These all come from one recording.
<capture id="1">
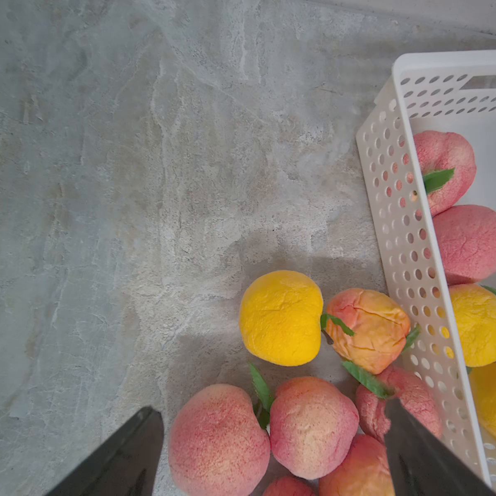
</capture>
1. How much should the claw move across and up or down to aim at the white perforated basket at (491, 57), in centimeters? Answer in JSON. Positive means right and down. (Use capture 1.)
{"right_cm": 17.7, "down_cm": -12.2}
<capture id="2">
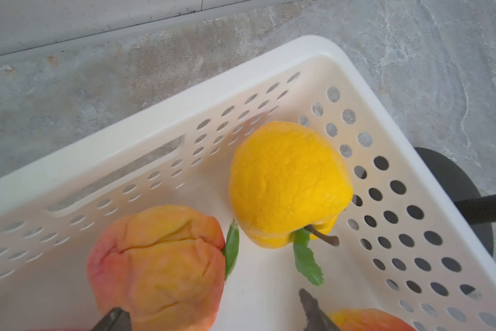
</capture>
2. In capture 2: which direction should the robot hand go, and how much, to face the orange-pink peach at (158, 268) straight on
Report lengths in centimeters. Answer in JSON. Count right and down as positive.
{"right_cm": -2.4, "down_cm": -1.1}
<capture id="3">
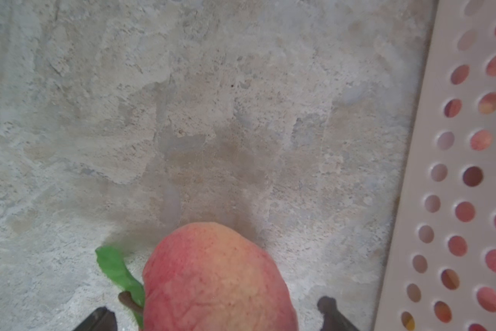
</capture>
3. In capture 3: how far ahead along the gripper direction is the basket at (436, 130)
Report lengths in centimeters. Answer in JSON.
{"value_cm": 5.9}
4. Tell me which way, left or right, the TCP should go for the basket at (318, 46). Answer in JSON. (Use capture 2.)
{"value": "right"}
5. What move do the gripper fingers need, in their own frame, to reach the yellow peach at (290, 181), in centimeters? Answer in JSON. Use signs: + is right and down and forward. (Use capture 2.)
{"right_cm": 3.2, "down_cm": -3.0, "forward_cm": 4.0}
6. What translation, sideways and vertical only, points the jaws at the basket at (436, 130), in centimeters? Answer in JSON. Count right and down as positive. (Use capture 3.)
{"right_cm": 10.7, "down_cm": -4.7}
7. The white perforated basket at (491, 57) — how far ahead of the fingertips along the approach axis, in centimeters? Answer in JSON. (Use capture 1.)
{"value_cm": 21.1}
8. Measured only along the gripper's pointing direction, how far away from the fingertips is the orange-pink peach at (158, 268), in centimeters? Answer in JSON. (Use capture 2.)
{"value_cm": 1.0}
